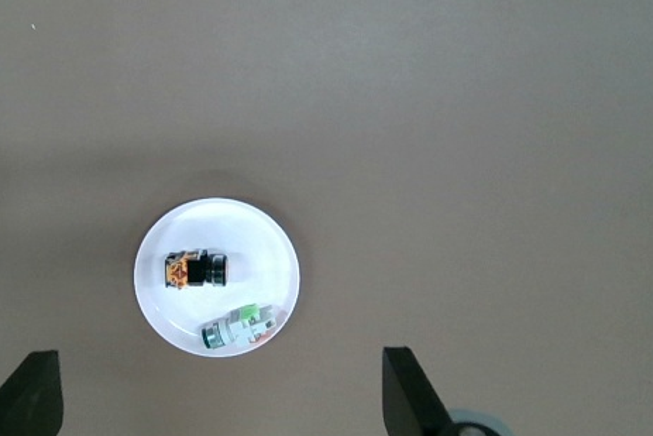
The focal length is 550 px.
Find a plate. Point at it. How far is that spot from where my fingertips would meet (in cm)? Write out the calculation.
Where the fingertips would meet: pixel (221, 359), depth ~ 16.4 cm
Plate: pixel (227, 227), depth ~ 61.2 cm
Forward = object depth - fingertip depth = 61.2 - 16.4 = 44.8 cm
Right of the fingertips ~ -2.2 cm
Down from the fingertips ~ 1.6 cm
Distance = sqrt(forward**2 + right**2 + down**2) = sqrt(44.8**2 + (-2.2)**2 + 1.6**2) = 44.9 cm
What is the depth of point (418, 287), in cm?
62.7
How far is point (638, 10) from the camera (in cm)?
58.6
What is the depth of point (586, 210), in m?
0.616
